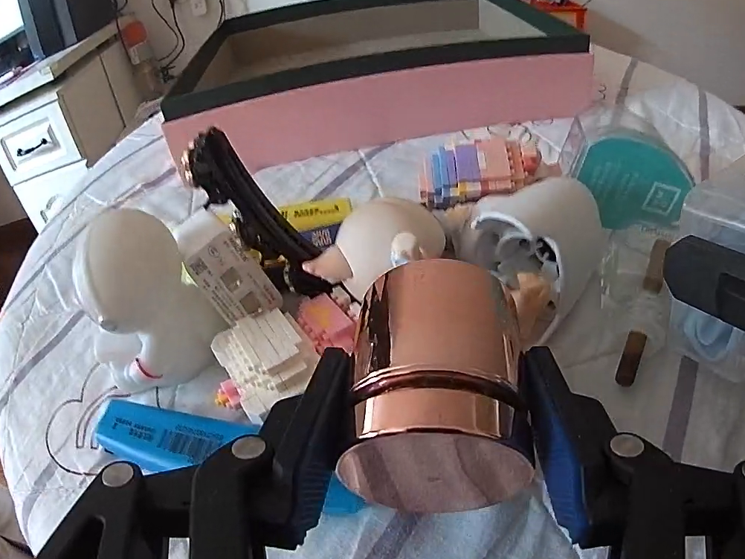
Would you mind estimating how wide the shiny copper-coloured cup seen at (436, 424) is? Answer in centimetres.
3.7
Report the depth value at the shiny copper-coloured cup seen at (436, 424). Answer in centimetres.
8.2
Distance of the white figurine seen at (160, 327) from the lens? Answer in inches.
5.5
